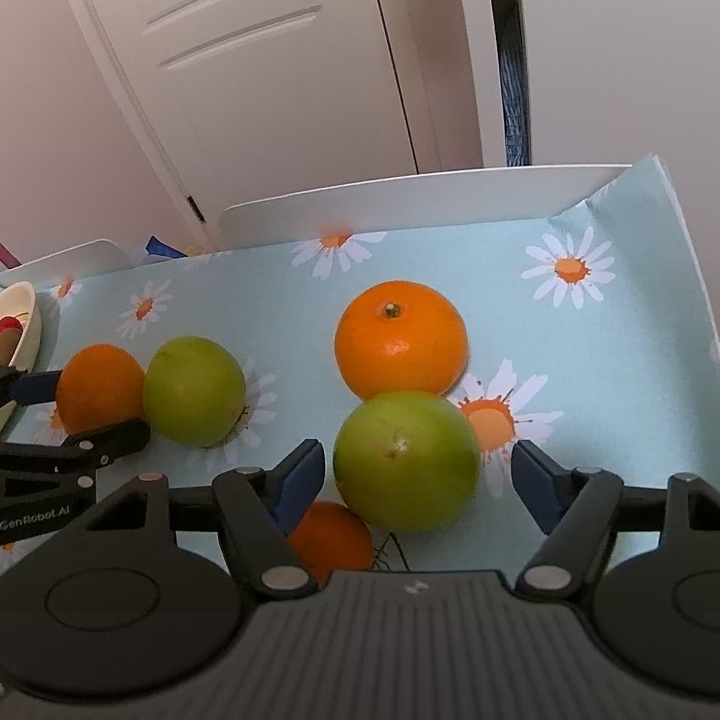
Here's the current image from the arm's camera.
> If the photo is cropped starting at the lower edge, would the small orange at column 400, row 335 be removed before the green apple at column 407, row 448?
No.
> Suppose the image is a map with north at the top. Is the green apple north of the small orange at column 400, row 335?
No.
